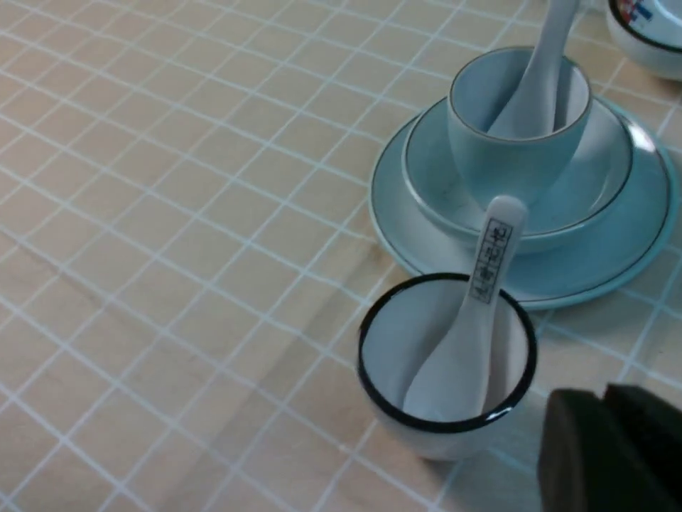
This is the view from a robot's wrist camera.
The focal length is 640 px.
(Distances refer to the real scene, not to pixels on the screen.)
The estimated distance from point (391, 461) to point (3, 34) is 562mm.
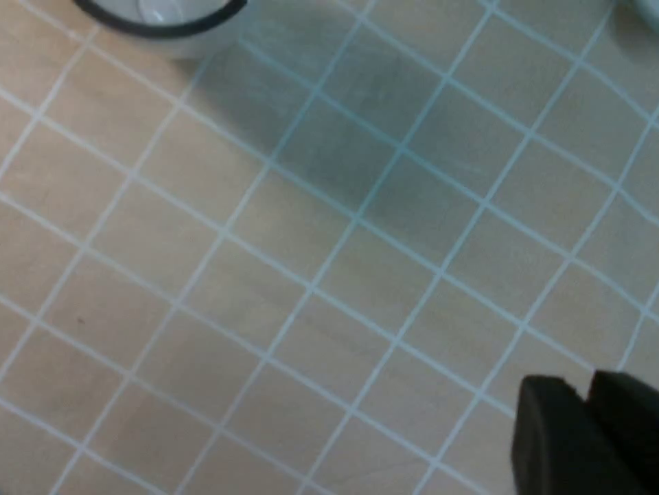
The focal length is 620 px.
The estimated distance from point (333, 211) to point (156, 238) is 82mm.
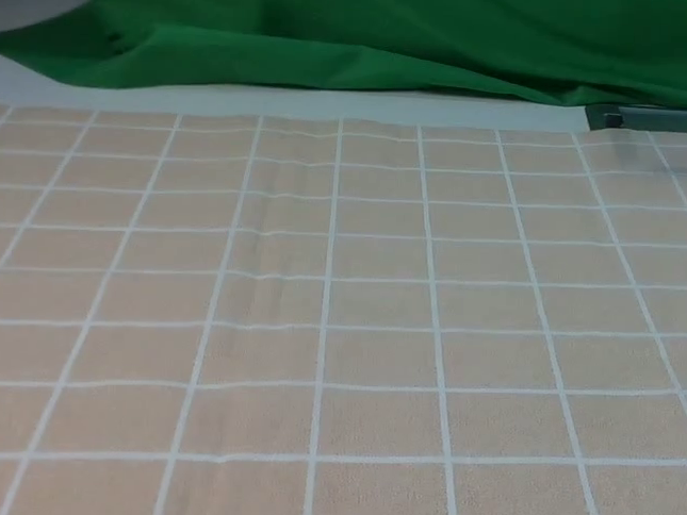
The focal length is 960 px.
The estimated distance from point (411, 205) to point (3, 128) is 234mm.
